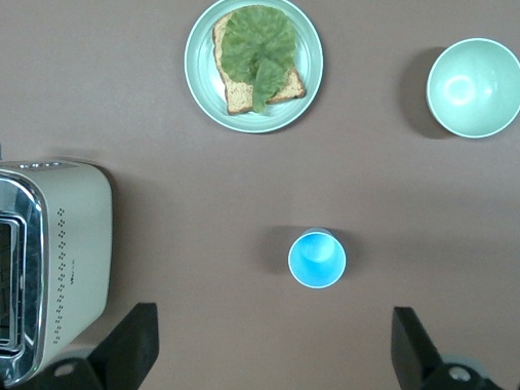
<question>What's the along-axis gap between the gripper tips and the toaster in m?</question>
<answer>Depth-wise, along the approach, the toaster lies in front of the fingers by 0.271 m.</answer>
<question>Sideways adjustment for the toaster in m?</question>
<answer>I need to move sideways to line up with the toaster, and the move is 0.276 m left.</answer>
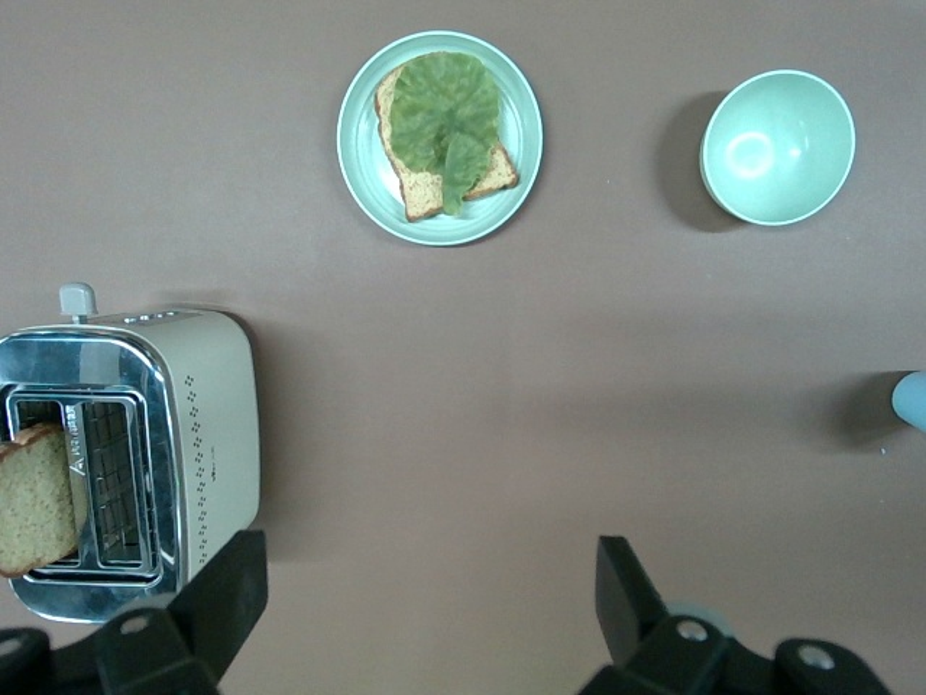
<question>What's the along-axis gap between the gripper tips and the toaster in m?</question>
<answer>Depth-wise, along the approach, the toaster lies in front of the fingers by 0.267 m.</answer>
<question>Sideways adjustment for the toaster in m?</question>
<answer>I need to move sideways to line up with the toaster, and the move is 0.236 m left.</answer>
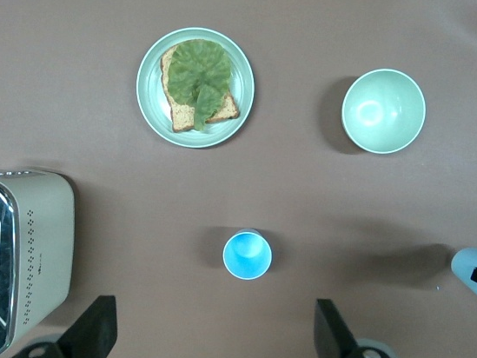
<question>What's the along-axis gap between the gripper tips and the toaster in m?</question>
<answer>Depth-wise, along the approach, the toaster lies in front of the fingers by 0.275 m.</answer>
<question>Sideways adjustment for the toaster in m?</question>
<answer>I need to move sideways to line up with the toaster, and the move is 0.282 m left.</answer>
